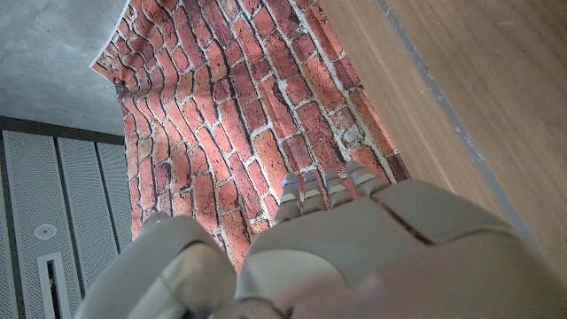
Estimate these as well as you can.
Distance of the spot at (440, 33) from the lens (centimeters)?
18.0
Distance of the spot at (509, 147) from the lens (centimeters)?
16.4
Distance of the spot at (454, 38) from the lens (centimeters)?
16.7
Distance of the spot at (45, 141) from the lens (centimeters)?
118.3
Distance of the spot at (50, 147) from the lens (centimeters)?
118.5
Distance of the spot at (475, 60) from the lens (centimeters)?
15.8
